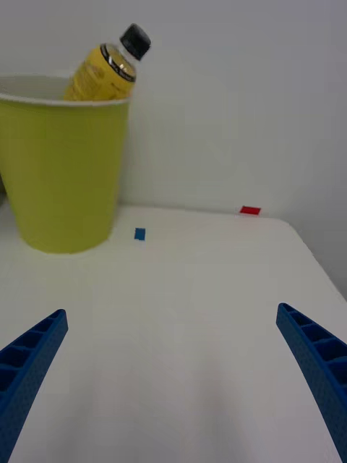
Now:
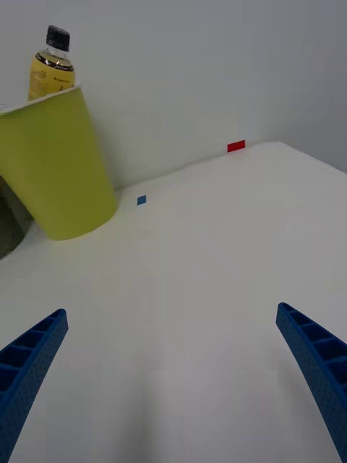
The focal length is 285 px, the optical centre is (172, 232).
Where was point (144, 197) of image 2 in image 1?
[143, 230]
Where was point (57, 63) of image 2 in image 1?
[120, 67]
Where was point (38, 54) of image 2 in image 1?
[104, 47]
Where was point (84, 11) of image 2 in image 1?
[169, 13]
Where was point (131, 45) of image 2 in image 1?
[200, 73]
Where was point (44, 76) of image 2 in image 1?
[101, 76]
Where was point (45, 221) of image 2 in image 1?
[26, 225]
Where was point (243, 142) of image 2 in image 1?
[258, 209]
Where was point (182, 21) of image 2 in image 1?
[262, 75]
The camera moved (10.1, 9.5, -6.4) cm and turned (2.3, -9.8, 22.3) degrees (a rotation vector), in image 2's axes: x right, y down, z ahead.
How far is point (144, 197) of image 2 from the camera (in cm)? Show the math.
Match in image 1: (143, 230)
Lens distortion: small
Corrected for the turn = (143, 230) rotated by (-2.3, 9.8, -22.3) degrees = (194, 243)
Shift in x = 194 - 144 = 50 px
Pixels from centre = 194 - 172 = 22 px
Depth = (focal length * move right - pixels from centre * move ahead) / shift = (285 * 10.1 - 22 * (-6.4)) / 50 = (2878.5 - (-140.8)) / 50 = 3019.3 / 50 = 60.4 cm
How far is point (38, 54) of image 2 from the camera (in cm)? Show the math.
Match in image 1: (104, 47)
Lens distortion: small
Corrected for the turn = (104, 47) rotated by (-2.3, 9.8, -22.3) degrees = (96, 98)
Shift in x = 96 - 38 = 58 px
Pixels from centre = 96 - 172 = -76 px
Depth = (focal length * move right - pixels from centre * move ahead) / shift = (285 * 10.1 - (-76) * (-6.4)) / 58 = (2878.5 - 486.4) / 58 = 2392.1 / 58 = 41.2 cm
